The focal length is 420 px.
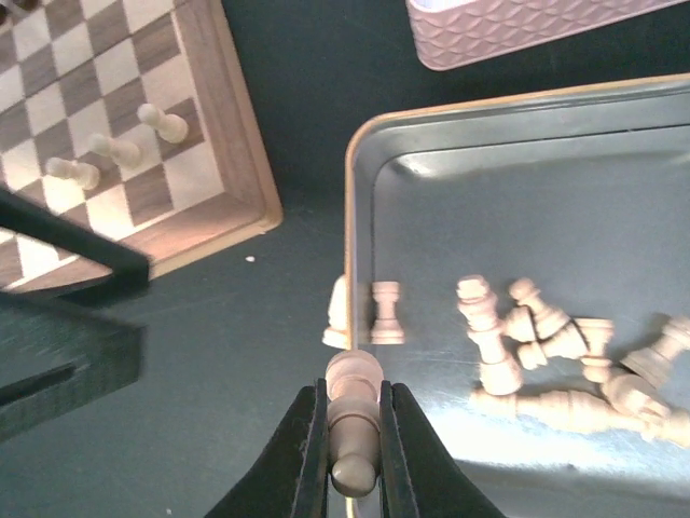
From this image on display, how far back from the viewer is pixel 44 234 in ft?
0.479

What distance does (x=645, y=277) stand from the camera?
0.190m

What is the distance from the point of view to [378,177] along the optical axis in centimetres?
23.0

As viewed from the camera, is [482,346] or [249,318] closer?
[482,346]

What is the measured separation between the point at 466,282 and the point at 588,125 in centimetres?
9.0

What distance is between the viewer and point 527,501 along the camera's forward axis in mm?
197

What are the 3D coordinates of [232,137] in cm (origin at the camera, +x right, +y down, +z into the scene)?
(-6.0, -6.8, 23.5)

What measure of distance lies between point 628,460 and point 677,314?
2.71 inches

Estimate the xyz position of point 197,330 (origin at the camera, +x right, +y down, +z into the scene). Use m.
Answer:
(-0.088, 0.044, 0.260)

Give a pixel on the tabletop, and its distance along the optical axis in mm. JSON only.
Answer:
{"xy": [270, 65], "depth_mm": 260}

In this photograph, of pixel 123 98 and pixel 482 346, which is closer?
pixel 482 346

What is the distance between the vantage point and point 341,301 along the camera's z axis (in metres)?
0.219

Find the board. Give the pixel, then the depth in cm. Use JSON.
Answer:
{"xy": [216, 140], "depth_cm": 23.8}

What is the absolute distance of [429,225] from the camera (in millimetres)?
220

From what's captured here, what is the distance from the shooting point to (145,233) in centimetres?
24.8

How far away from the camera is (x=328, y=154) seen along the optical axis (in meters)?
0.244

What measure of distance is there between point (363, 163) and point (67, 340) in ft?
0.431

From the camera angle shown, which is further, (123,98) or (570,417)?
(123,98)

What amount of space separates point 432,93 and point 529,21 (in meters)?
0.056

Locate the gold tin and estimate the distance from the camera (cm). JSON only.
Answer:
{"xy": [350, 216], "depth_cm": 17.9}
